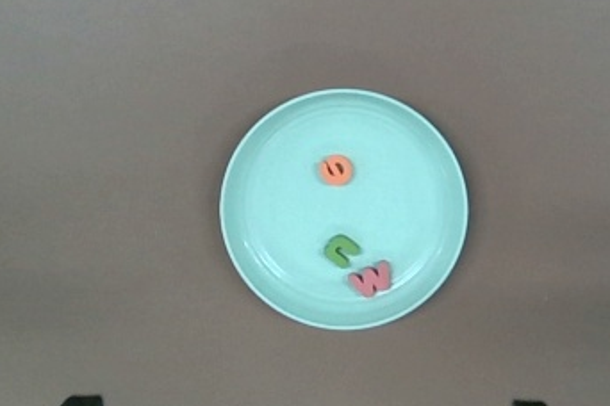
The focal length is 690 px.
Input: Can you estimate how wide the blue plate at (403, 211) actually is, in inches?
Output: 7.8 inches.
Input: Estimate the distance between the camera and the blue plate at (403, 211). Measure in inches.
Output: 22.4 inches.
